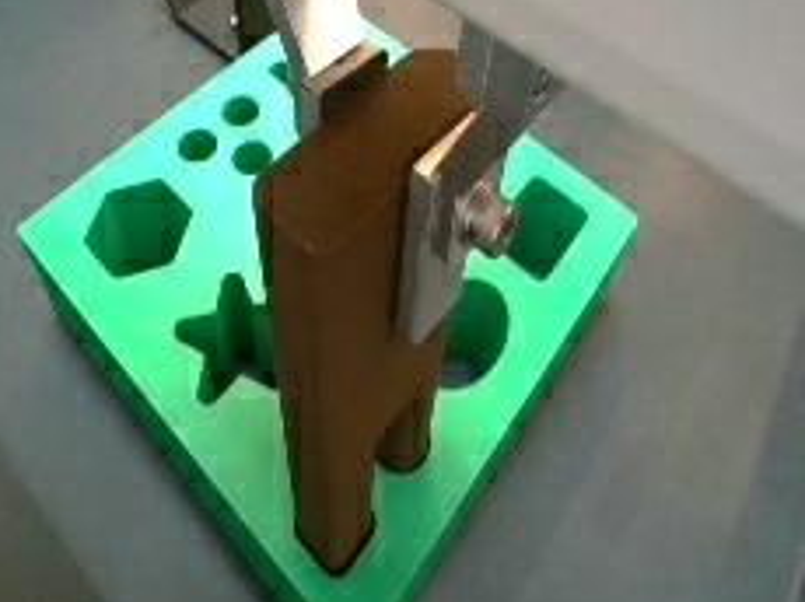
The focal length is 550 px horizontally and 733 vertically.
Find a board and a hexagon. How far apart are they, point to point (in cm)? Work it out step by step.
Board: pixel (120, 292), depth ≈ 25.5 cm
Hexagon: pixel (138, 232), depth ≈ 30.3 cm
Difference across the image ≈ 3.2 cm
Depth difference = 30.3 − 25.5 = 4.8 cm
Straight-line distance = √(difference across the image² + depth difference²) = √(3.2² + 4.8²) = 5.8 cm
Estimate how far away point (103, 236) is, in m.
0.287
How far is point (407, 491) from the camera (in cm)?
21.9
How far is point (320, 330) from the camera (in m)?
0.130
